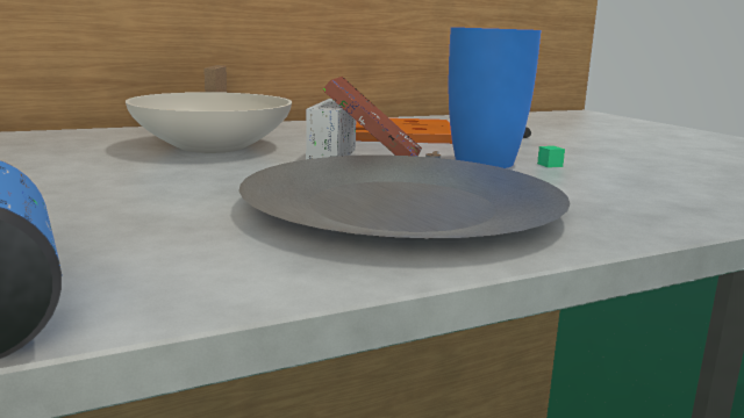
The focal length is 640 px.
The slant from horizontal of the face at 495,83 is 87°.
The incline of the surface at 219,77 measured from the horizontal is 90°.
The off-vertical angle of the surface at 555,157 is 1°.
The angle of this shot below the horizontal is 16°.
